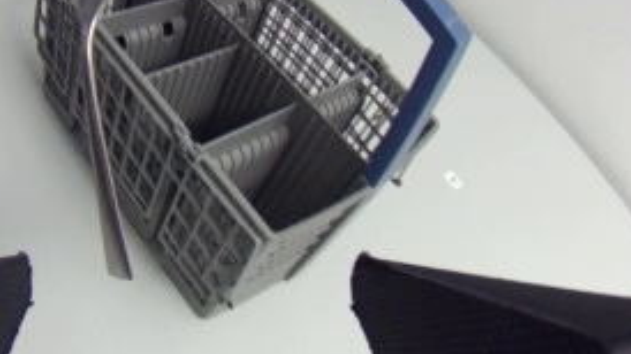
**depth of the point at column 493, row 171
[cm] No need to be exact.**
About 52 cm.

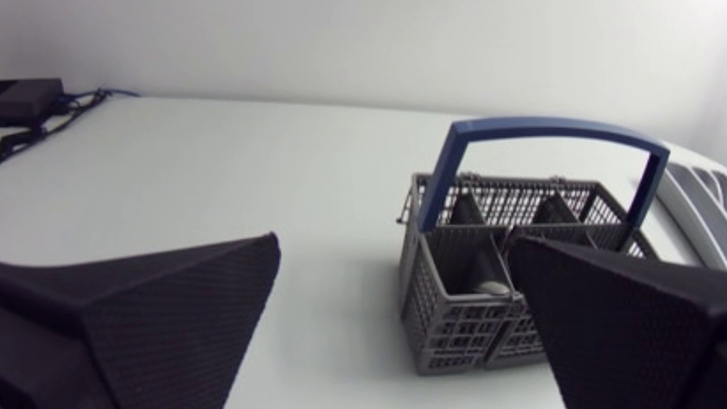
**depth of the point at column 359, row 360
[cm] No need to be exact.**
About 34 cm.

